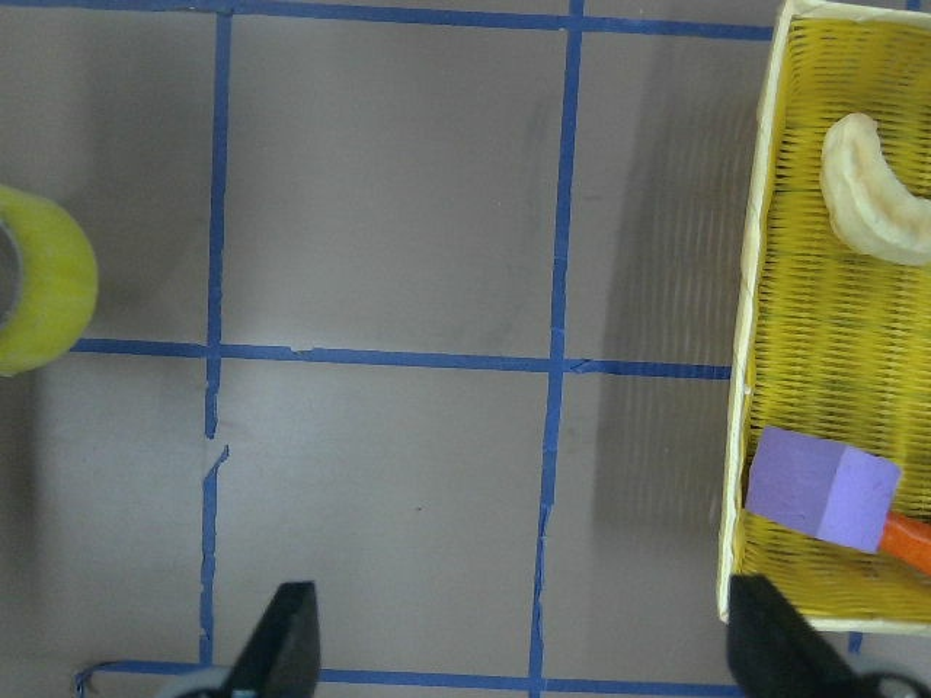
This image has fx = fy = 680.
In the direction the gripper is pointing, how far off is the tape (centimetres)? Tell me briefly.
21.6 cm.

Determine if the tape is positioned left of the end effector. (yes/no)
yes

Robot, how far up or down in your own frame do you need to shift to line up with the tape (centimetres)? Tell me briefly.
Jog 8.8 cm up.

